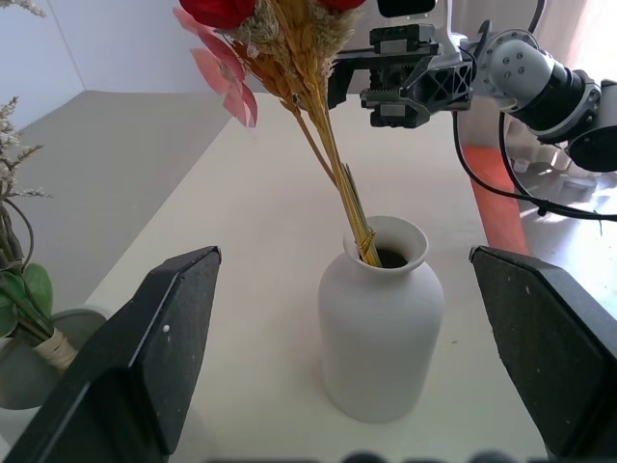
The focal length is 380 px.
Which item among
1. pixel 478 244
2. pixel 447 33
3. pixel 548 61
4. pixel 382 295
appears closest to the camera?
pixel 382 295

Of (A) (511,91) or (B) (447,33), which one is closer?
(B) (447,33)

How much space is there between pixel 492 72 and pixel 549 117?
0.232ft

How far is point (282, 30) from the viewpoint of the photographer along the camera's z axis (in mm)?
148

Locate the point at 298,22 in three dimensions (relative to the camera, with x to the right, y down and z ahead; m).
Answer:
(-0.004, -0.082, 0.147)

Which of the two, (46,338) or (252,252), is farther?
(252,252)

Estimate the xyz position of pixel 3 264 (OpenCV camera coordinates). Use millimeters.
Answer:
(-124, 13, 151)

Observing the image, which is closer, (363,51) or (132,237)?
(363,51)

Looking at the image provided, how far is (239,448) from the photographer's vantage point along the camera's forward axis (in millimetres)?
259

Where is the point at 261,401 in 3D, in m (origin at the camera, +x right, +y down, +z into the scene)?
(-0.036, 0.126, 0.282)

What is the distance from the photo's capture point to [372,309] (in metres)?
0.21

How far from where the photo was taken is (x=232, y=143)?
605 mm

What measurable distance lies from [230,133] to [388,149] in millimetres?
261

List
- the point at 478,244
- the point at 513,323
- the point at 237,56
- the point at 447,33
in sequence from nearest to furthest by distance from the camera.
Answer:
the point at 513,323
the point at 237,56
the point at 447,33
the point at 478,244

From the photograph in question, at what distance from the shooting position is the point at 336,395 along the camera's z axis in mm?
267

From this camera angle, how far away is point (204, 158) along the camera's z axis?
0.57 m

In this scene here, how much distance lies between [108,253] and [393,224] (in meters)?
0.34

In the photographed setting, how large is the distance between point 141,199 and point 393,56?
37.8 cm

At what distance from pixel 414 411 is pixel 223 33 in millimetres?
264

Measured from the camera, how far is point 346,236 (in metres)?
0.21

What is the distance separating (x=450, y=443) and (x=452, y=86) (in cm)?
24.1

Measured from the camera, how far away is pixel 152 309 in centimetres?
6.7

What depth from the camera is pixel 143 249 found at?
419 mm
